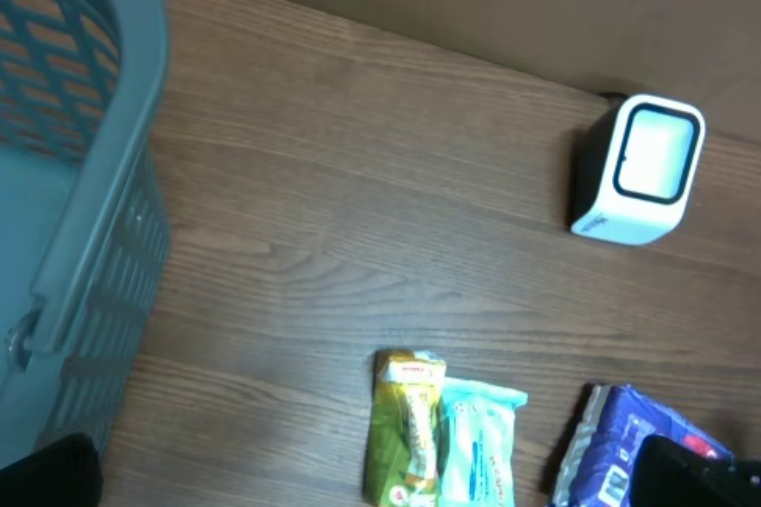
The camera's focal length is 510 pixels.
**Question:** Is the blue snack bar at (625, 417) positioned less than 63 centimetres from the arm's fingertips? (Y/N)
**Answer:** Y.

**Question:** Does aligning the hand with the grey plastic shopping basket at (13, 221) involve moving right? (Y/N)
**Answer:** N.

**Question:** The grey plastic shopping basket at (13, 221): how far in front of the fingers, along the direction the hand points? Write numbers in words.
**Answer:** Thirty-three centimetres.

